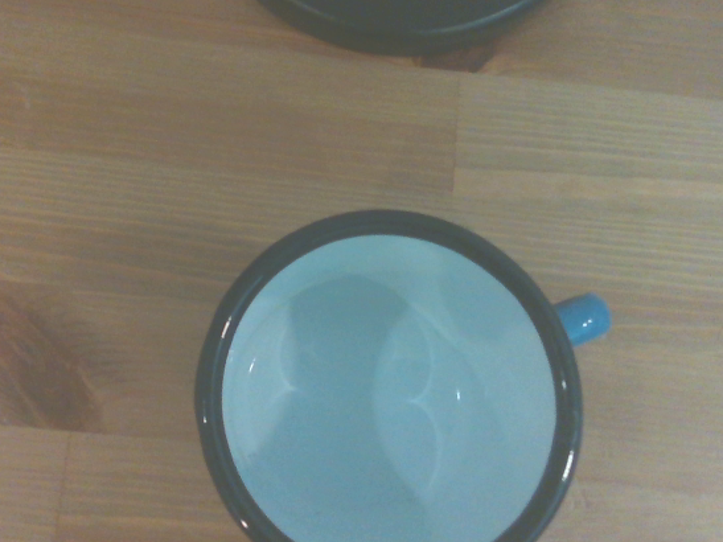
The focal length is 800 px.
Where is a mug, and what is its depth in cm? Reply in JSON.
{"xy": [389, 390], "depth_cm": 26.1}
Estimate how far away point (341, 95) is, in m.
0.284
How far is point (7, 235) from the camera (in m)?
0.269
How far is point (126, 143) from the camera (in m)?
0.277
